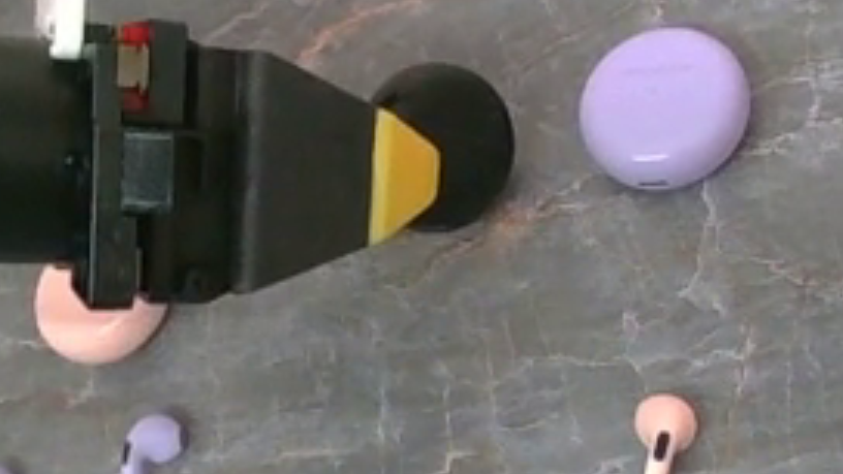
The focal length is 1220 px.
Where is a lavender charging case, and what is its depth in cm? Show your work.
Pixel: (664, 109)
Edge pixels: (581, 109), (748, 109)
Apparent size = 748 - 581 = 167 px
True size ~ 4.8 cm
Distance = focal length * true size / apparent size = 1220 * 4.8 / 167 = 35.1 cm
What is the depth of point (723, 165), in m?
0.349
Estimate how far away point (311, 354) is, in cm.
37.8
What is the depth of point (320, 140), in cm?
30.1
